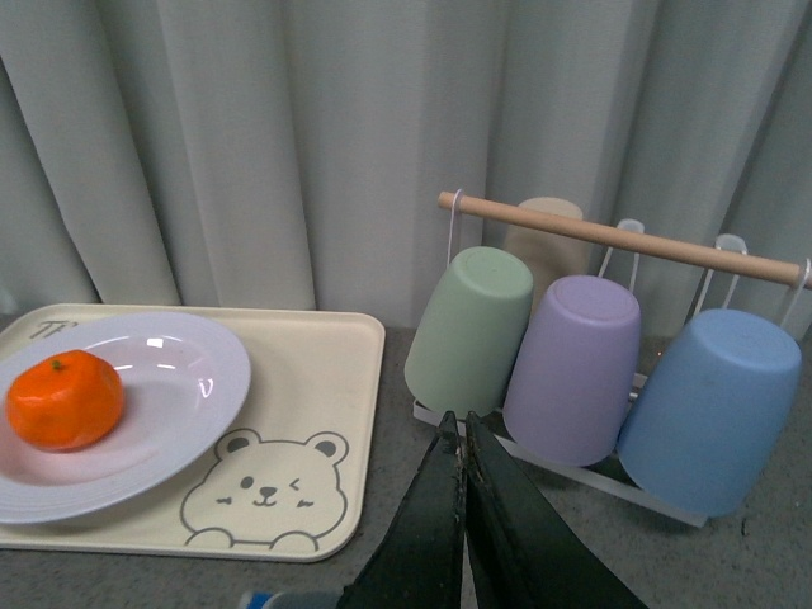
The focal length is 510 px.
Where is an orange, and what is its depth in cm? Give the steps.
Pixel: (66, 400)
Endpoints: (44, 361), (86, 445)
Apparent span = √((86 - 44)² + (445 - 361)²) = 94 px
True span ≈ 7.1 cm
Depth = focal length × true span / apparent span = 510 × 7.1 / 94 = 38.5 cm
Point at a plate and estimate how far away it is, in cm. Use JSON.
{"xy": [182, 364], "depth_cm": 47.3}
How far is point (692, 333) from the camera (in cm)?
26.9
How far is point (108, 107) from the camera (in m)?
0.418
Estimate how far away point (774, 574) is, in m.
0.320
